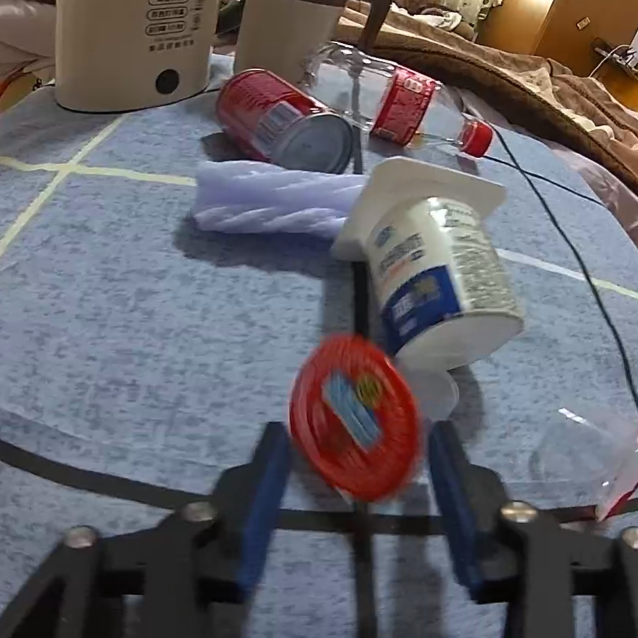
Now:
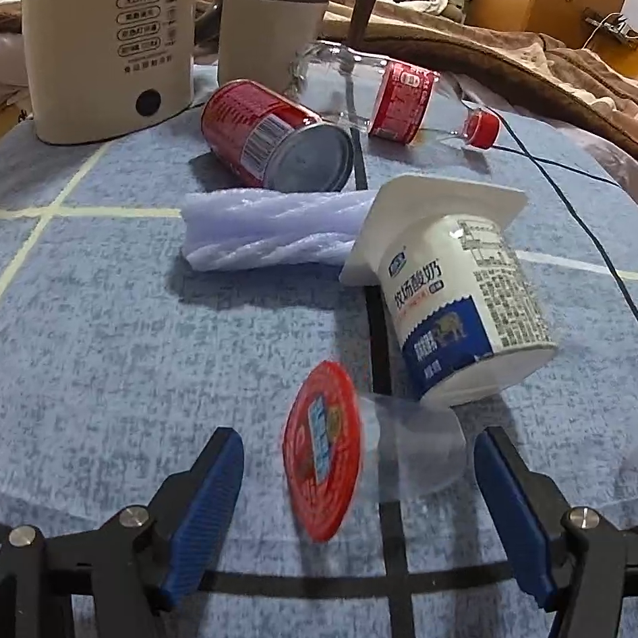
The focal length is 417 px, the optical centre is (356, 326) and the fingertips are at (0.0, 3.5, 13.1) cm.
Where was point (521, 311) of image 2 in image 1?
[491, 283]
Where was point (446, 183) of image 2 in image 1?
[432, 169]
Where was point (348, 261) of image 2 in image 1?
[340, 235]
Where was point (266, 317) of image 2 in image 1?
[261, 278]
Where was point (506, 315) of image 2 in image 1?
[477, 283]
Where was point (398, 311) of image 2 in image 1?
[381, 278]
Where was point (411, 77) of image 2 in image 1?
[414, 83]
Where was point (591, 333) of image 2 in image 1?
[561, 328]
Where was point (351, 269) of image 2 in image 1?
[342, 243]
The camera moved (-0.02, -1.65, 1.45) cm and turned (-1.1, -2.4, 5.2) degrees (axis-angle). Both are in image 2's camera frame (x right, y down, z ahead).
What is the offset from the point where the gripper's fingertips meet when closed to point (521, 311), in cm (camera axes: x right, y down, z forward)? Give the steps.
Match in image 1: (491, 283)
Lens distortion: small
Corrected for the turn = (491, 283) rotated by (1.1, 2.4, -5.2) degrees = (506, 261)
Shift in y = 261 - 311 = -50 px
Pixels from centre = 261 - 326 = -65 px
Depth = (focal length · move down - pixels from centre · move ahead) / shift = (417 · (-1.65) - (-65) · 1.45) / (-50) = (-688.05 - (-94.25)) / (-50) = -593.8 / (-50) = 11.9 cm
Right of the camera ≈ 5.0 cm
Down from the camera ≈ -0.4 cm
Offset = (right, down, depth) - fingertips = (5.0, -0.4, 11.9) - (0.0, 3.5, 13.1) = (5.0, -3.9, -1.2) cm
Between the fingers? no
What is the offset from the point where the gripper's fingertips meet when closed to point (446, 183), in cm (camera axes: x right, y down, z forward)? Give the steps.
Match in image 1: (432, 169)
Lens distortion: too large to triangulate
Depth ≈ 12.4 cm
Right of the camera ≈ 2.8 cm
Down from the camera ≈ -4.5 cm
Offset = (right, down, depth) - fingertips = (2.8, -4.5, 12.4) - (0.0, 3.5, 13.1) = (2.8, -8.0, -0.7) cm
Between the fingers? no
